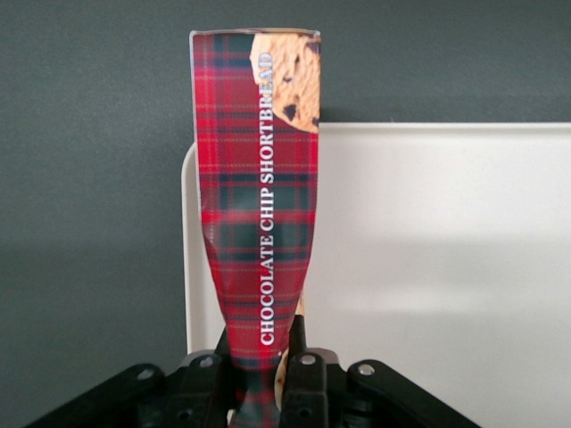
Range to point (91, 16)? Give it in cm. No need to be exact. 22
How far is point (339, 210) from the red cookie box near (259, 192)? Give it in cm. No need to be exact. 13
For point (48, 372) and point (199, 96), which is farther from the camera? point (48, 372)
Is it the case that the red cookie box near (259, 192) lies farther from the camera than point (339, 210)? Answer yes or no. No
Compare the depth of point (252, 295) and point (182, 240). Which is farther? point (182, 240)
